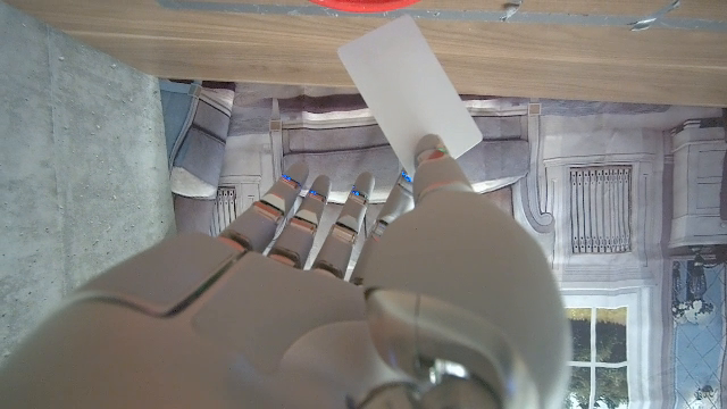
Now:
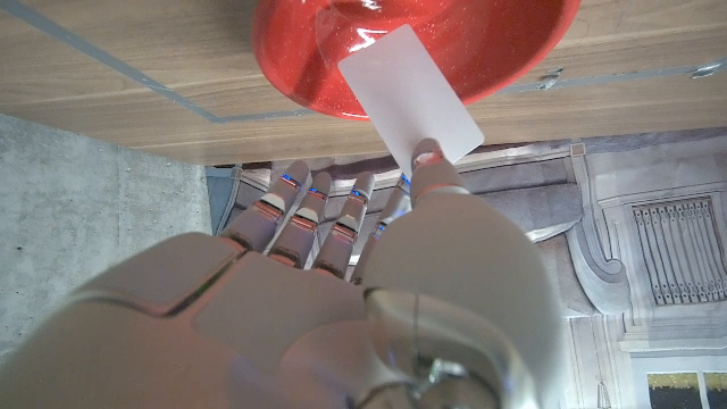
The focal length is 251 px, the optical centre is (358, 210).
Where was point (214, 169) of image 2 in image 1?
[169, 83]
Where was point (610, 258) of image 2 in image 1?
[544, 211]
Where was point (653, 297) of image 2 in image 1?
[571, 246]
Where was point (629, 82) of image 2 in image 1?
[581, 28]
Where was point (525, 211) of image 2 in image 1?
[480, 163]
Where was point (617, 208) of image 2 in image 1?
[557, 168]
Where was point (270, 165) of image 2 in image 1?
[234, 86]
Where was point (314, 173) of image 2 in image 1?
[281, 101]
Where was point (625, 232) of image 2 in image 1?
[560, 190]
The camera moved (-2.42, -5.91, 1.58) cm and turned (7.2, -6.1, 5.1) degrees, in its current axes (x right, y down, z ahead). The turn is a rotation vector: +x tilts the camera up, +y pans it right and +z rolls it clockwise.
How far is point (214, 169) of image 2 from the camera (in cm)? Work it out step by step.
Match in image 1: (169, 83)
Lens distortion: small, but non-square pixels can throw off triangulation
Depth ≈ 62.6 cm
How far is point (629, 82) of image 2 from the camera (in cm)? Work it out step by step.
Match in image 1: (581, 28)
Lens distortion: small, but non-square pixels can throw off triangulation
Depth ≈ 30.1 cm
